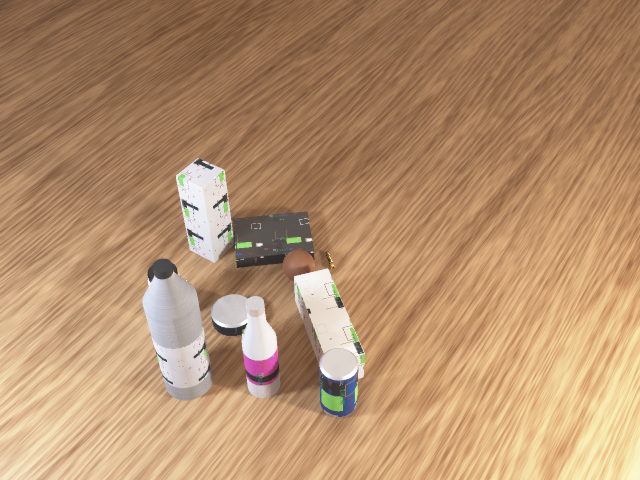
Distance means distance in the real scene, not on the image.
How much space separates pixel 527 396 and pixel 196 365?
23.41 inches

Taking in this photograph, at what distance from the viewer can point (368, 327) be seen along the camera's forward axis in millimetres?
1464

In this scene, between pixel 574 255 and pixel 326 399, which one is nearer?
pixel 326 399

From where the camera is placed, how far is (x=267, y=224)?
163.2cm

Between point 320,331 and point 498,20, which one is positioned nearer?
point 320,331

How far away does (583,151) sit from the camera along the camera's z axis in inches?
72.58

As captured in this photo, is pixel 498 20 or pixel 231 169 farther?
pixel 498 20

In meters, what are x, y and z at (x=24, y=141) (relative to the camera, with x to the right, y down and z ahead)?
(-0.750, -0.250, 1.897)

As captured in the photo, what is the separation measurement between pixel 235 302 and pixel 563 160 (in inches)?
35.22

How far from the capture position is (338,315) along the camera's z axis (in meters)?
1.391

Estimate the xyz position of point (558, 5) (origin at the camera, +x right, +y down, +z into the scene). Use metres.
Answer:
(0.754, -0.742, 2.363)

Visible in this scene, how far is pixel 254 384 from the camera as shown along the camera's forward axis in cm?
132.7

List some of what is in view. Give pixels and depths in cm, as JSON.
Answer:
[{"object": "can", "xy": [338, 382], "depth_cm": 124.2}, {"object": "ball", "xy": [298, 263], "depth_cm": 150.4}]

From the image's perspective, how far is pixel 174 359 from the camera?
126.3 cm

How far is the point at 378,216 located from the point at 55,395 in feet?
2.533

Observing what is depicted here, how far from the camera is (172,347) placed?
4.064ft

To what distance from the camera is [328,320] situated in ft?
4.536

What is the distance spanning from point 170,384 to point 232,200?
21.14 inches
